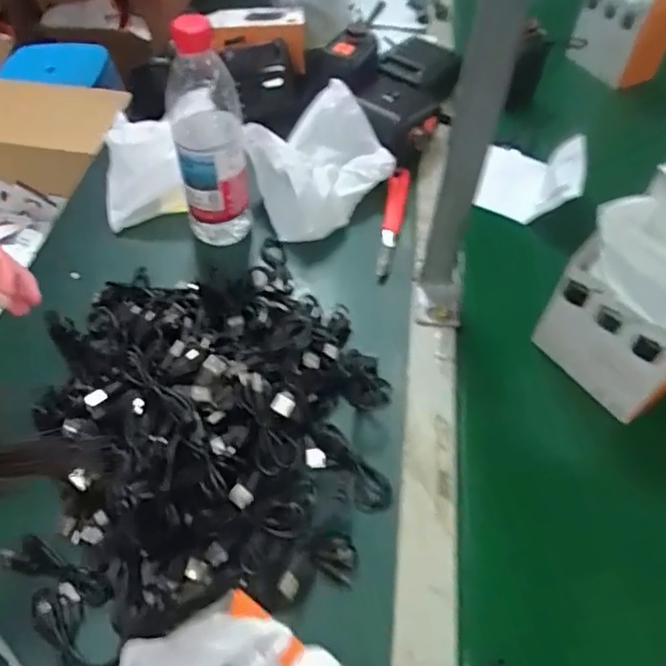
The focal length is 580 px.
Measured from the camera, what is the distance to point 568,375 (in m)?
0.52

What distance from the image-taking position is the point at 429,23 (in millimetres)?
898

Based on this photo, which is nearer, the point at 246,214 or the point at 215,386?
the point at 215,386

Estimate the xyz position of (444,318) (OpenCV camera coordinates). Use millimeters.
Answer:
(100, -16, 544)

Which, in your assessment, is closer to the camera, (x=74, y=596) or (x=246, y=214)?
(x=74, y=596)

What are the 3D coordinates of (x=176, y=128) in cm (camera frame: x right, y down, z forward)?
(-15.6, -20.3, 54.3)

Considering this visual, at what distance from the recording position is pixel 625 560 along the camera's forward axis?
53.5cm

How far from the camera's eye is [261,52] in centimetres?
65.0

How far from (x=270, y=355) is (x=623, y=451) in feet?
1.05

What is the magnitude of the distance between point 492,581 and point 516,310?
0.24 metres

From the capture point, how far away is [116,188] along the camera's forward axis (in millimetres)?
613

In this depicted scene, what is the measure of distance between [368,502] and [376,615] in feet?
0.24

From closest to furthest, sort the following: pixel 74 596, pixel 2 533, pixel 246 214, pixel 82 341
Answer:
pixel 74 596 → pixel 2 533 → pixel 82 341 → pixel 246 214

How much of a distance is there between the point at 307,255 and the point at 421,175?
17.6 centimetres

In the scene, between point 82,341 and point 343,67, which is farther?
point 343,67

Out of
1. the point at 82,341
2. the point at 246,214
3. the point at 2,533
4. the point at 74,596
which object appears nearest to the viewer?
the point at 74,596

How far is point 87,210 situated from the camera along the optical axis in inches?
24.33

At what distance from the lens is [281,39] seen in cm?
68.3

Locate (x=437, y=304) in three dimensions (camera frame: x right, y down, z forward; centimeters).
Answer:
(9.6, -2.9, 55.2)

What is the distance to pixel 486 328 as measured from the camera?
1.733 ft

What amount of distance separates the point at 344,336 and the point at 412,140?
0.27 meters

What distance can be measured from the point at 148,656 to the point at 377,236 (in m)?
0.44

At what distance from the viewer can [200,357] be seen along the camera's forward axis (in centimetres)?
43.4
